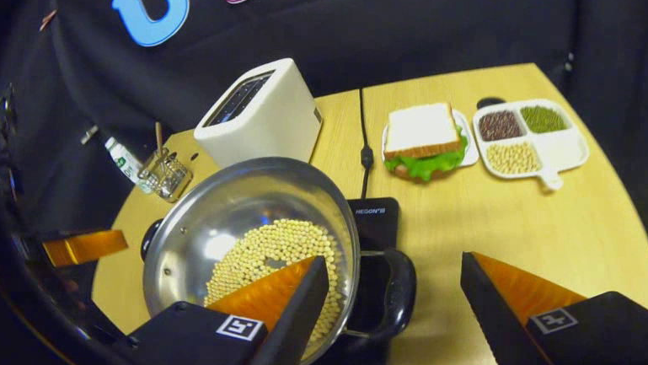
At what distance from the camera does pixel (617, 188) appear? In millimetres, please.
Around 169 mm.
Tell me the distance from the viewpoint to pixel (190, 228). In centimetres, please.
Around 30.8 cm.
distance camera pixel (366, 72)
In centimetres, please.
Around 63.7 cm.
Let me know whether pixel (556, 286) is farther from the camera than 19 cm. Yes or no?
No.
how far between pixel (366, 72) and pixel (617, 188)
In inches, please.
Around 24.5 in.
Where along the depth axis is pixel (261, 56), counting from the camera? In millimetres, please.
Around 641 mm.
